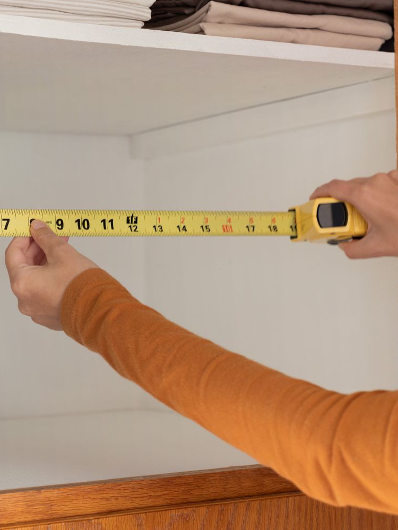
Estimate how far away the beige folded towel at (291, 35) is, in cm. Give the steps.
Edges: (198, 27), (383, 44)
True size: about 28.9 cm
Apparent size = sqrt((383 - 198)^2 + (44 - 27)^2) = 186 px
Focal length: about 740 px
Distance = focal length * true size / apparent size = 740 * 28.9 / 186 = 115.0 cm
